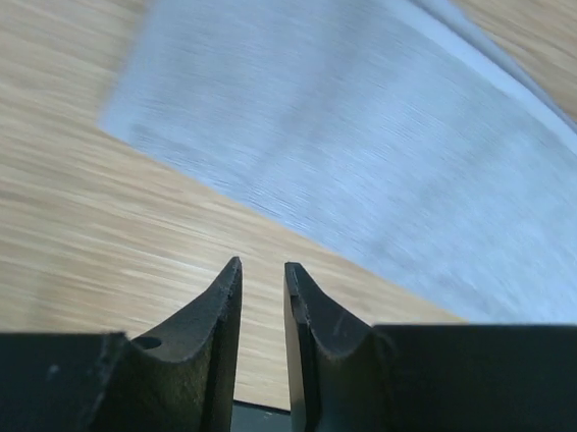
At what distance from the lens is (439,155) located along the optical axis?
8.25 inches

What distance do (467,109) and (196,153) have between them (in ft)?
0.44

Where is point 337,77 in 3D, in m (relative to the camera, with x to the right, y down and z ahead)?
(0.022, -0.062, 0.182)

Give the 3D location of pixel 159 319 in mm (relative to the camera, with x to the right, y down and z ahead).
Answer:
(-91, 73, 277)

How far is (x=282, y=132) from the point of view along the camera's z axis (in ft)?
0.65

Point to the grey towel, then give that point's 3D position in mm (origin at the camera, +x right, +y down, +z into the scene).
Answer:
(375, 127), at (43, -43, 199)

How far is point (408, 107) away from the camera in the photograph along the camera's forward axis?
0.19 metres

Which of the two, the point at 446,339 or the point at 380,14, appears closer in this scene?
the point at 446,339

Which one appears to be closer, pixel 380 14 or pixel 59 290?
pixel 380 14

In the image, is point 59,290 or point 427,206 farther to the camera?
point 59,290

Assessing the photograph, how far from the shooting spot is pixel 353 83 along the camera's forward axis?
0.18 metres

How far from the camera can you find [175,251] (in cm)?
24.2

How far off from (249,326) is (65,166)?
15.9cm

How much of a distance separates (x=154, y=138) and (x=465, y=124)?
154 millimetres

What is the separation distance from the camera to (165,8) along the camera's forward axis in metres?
0.17

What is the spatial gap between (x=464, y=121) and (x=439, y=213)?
57 mm

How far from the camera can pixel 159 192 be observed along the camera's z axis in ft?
0.71

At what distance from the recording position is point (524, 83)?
18.4 centimetres
